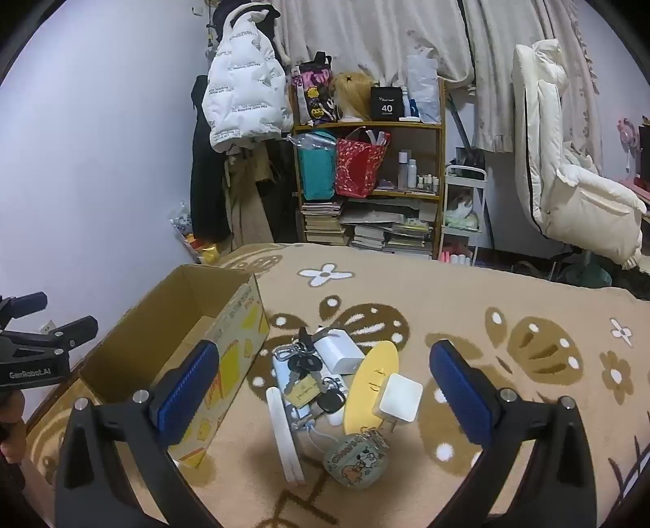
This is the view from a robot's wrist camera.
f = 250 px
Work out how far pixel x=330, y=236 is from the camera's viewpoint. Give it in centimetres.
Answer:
125.9 centimetres
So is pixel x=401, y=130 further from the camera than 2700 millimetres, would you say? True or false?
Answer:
false
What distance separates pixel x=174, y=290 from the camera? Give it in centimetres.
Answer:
34.5 centimetres
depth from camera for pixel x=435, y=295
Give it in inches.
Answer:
17.0 inches
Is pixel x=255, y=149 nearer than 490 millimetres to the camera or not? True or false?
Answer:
false
